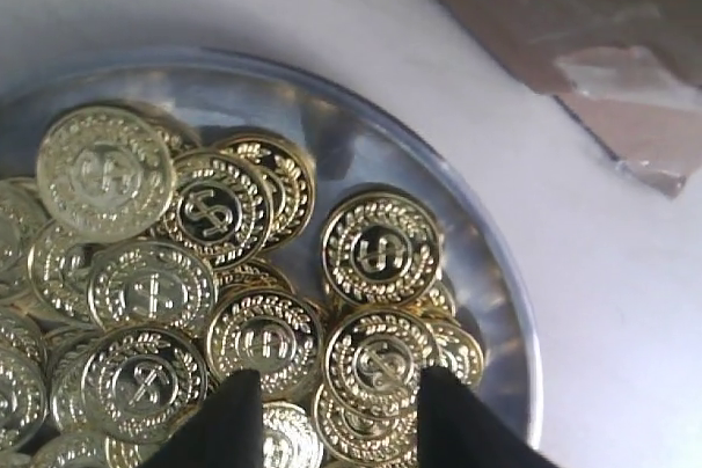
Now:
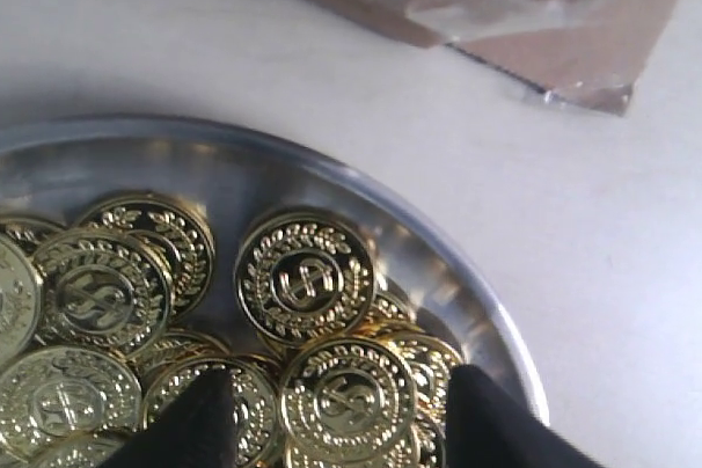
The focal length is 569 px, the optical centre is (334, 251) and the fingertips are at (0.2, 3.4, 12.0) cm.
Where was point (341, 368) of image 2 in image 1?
[385, 335]
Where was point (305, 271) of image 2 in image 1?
[383, 244]
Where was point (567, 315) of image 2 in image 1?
[579, 355]
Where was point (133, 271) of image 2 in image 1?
[247, 199]
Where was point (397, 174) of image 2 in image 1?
[478, 187]
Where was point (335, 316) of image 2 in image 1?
[394, 290]
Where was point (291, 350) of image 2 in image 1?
[349, 307]
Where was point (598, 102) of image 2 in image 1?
[656, 181]
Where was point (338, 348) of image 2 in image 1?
[389, 316]
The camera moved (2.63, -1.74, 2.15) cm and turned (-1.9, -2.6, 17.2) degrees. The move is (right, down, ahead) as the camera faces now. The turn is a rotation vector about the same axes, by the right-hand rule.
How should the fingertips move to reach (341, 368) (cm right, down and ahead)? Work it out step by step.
Same point in image 1: (385, 335)
Lens distortion: small
Corrected for the turn = (385, 335) rotated by (1.9, 2.6, -17.2) degrees = (430, 294)
Disparity in x = 430 - 341 = 89 px
Pixels from centre = 430 - 334 = 96 px
Depth = (focal length * move right - pixels from centre * move ahead) / disparity = (569 * 2.63 - 96 * 2.15) / 89 = (1496.47 - 206.4) / 89 = 1290.07 / 89 = 14.5 cm
Right of the camera = (x - centre x) * depth / focal length = (341 - 334) * 14.5 / 569 = 0.2 cm
Down from the camera = (y - centre y) * depth / focal length = (368 - 251) * 14.5 / 569 = 3.0 cm
From the fingertips = (right, down, depth) - fingertips = (0.2, 3.0, 14.5) - (0.2, 3.4, 12.0) = (0.0, -0.4, 2.5) cm
Between the fingers? no
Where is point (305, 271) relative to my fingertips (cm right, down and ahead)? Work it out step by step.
Same point in image 1: (383, 244)
Lens distortion: small
Corrected for the turn = (383, 244) rotated by (1.9, 2.6, -17.2) degrees = (402, 207)
Disparity in x = 402 - 305 = 97 px
Pixels from centre = 402 - 334 = 68 px
Depth = (focal length * move right - pixels from centre * move ahead) / disparity = (569 * 2.63 - 68 * 2.15) / 97 = (1496.47 - 146.2) / 97 = 1350.27 / 97 = 13.9 cm
Right of the camera = (x - centre x) * depth / focal length = (305 - 334) * 13.9 / 569 = -0.7 cm
Down from the camera = (y - centre y) * depth / focal length = (271 - 251) * 13.9 / 569 = 0.5 cm
From the fingertips = (right, down, depth) - fingertips = (-0.7, 0.5, 13.9) - (0.2, 3.4, 12.0) = (-0.9, -2.9, 1.9) cm
Between the fingers? no
